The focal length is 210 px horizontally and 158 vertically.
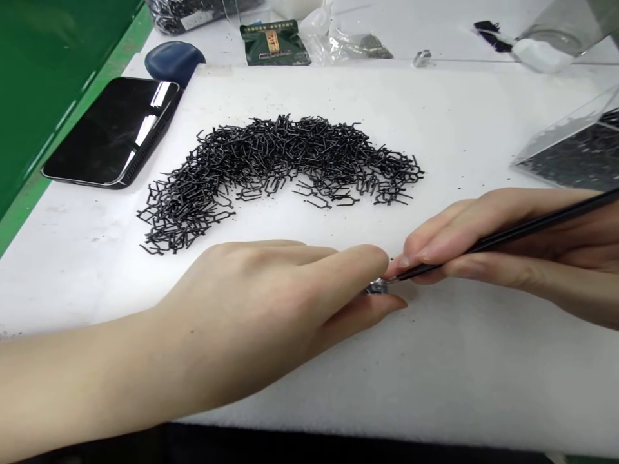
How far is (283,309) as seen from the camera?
6.1 centimetres

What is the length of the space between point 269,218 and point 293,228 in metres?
0.020

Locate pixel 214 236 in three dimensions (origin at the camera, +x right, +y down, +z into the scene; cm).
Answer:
(-6.7, 0.5, 13.9)

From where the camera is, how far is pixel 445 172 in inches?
6.85

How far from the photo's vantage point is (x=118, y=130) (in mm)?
180

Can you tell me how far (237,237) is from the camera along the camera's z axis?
0.141 m

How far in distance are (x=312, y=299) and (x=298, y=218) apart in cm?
9.7

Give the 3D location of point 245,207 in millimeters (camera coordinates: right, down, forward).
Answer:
(-49, -24, 150)

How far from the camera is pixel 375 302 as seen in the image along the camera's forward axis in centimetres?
11.5

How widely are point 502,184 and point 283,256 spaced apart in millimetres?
194

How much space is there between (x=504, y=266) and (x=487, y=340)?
0.260ft

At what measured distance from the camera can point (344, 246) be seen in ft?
0.477

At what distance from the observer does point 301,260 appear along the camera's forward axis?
3.18 inches

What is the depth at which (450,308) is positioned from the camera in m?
0.136

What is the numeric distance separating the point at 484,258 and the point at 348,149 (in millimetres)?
132

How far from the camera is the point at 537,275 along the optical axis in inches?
3.59

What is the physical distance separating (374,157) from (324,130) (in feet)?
0.164

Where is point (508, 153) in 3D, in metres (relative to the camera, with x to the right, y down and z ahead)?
(0.164, -0.087, 0.186)
